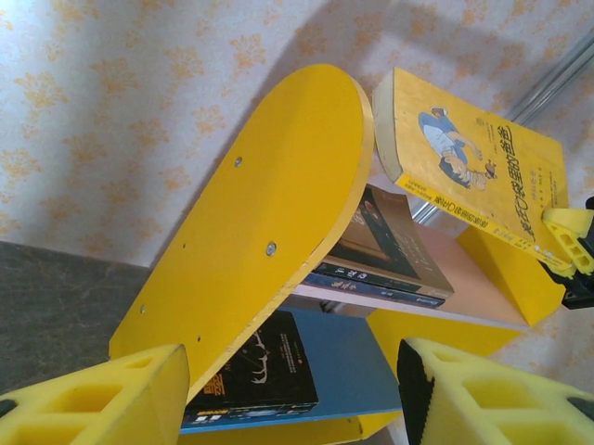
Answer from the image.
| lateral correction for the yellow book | Right |
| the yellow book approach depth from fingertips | 262 mm |
